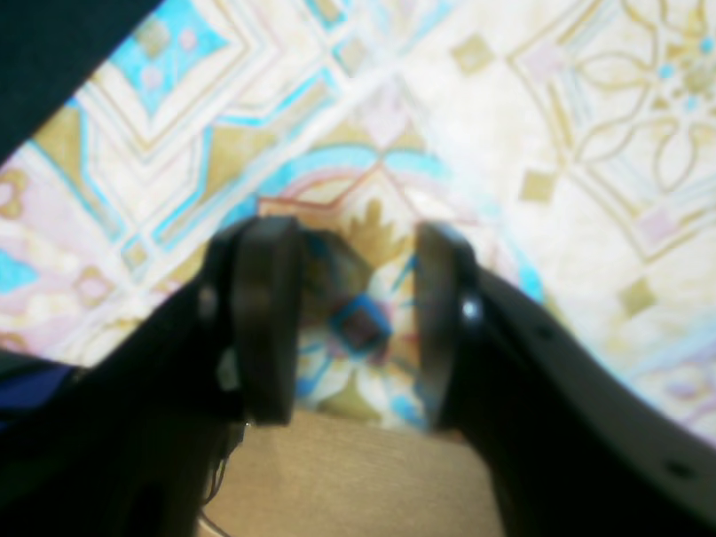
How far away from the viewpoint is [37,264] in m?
0.13

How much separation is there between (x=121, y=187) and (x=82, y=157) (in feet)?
0.04

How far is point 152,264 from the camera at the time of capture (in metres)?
0.13

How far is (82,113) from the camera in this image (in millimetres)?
122

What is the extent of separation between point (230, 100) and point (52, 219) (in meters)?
0.06

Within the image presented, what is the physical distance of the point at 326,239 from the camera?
0.397ft

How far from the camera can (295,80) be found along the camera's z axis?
11.5cm

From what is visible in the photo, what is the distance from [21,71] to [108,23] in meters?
0.03

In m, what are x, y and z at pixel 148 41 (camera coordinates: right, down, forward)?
(-0.050, -0.054, 0.117)

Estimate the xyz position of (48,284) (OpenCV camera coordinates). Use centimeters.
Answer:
(-8.5, 0.4, 13.1)

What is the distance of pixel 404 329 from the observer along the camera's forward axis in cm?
12.3

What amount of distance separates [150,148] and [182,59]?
2.3 centimetres

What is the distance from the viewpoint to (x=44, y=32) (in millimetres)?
120

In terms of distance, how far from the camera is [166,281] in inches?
4.98

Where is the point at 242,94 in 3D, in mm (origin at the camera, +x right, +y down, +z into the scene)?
(-28, -41, 117)

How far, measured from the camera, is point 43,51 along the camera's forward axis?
0.12 m
